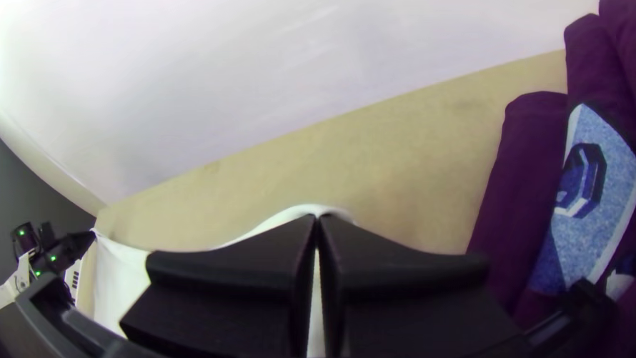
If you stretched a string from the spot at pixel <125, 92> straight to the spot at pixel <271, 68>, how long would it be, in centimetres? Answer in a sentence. The distance of the spot at pixel <125, 92> from the spot at pixel <271, 68> is about 29.4 cm.
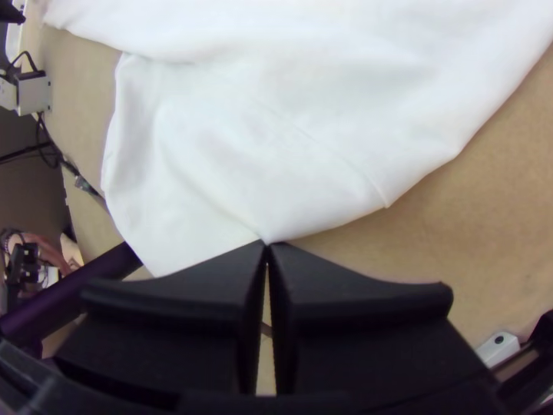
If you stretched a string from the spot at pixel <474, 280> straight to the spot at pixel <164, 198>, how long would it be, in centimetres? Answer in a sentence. The distance of the spot at pixel <474, 280> from the spot at pixel <164, 198> is about 20.8 cm.
